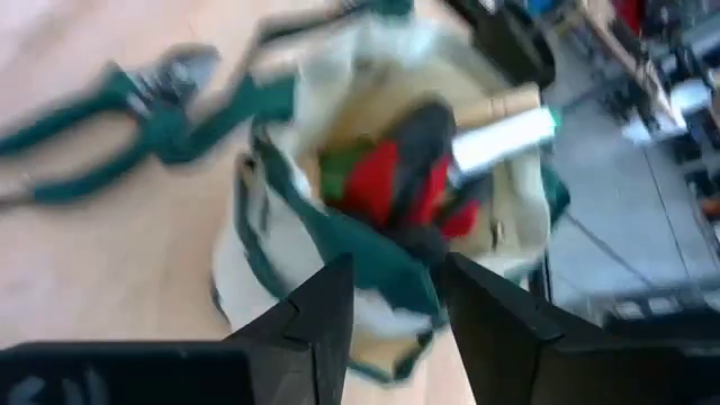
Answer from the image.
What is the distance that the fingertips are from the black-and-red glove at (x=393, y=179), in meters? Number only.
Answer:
0.055
